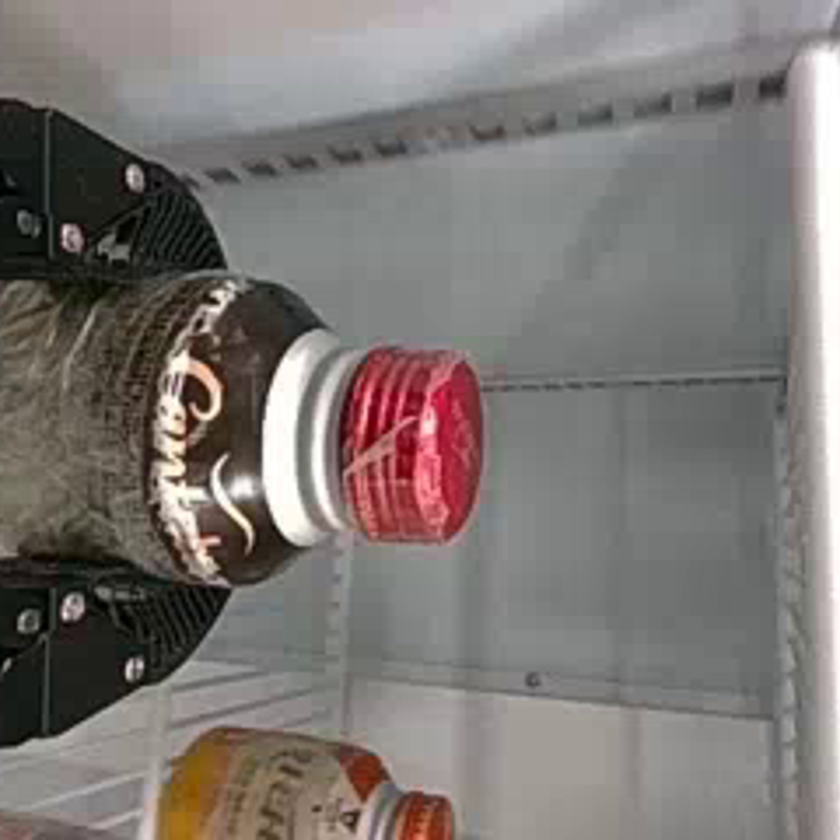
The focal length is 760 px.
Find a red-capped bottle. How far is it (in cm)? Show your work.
Location: (148, 425)
Edges: (162, 281), (162, 575)
Size in the image = 575 - 281 = 294 px
True size ≈ 5.8 cm
Depth = focal length * true size / size in the image = 760 * 5.8 / 294 = 15.0 cm
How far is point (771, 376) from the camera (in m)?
0.43
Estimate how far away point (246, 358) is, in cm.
14.7
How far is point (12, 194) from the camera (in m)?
0.12
